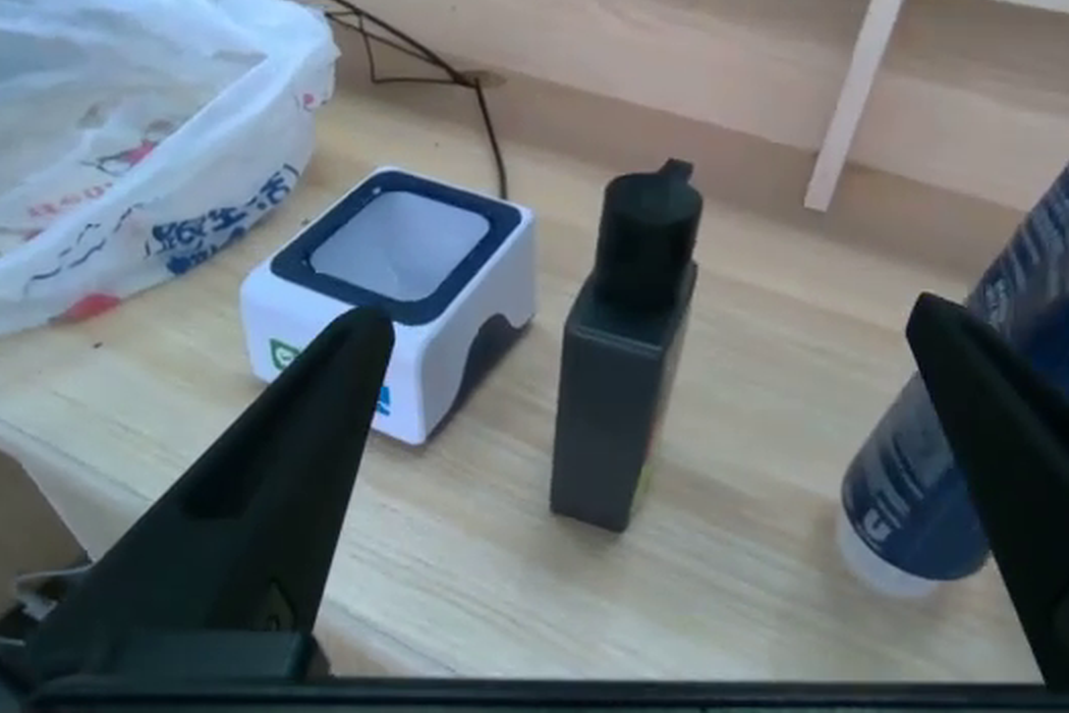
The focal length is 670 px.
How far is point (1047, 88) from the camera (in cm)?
44.7
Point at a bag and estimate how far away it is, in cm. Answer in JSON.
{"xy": [145, 88], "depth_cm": 47.7}
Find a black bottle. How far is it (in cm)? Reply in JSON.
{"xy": [624, 326], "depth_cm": 21.6}
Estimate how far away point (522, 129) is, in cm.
53.9
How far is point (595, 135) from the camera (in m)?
0.542
